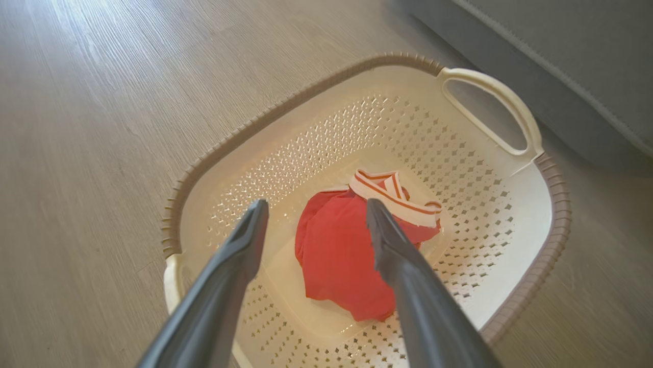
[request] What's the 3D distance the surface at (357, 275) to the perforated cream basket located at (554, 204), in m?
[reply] About 0.180 m
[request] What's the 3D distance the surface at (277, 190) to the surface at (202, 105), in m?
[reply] About 0.222 m
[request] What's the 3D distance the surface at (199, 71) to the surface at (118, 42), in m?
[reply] About 0.186 m
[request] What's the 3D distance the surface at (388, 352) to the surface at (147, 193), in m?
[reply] About 0.353 m
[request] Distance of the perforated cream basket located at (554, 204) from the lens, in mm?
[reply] About 194 mm
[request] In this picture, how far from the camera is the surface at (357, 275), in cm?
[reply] About 25.0 cm
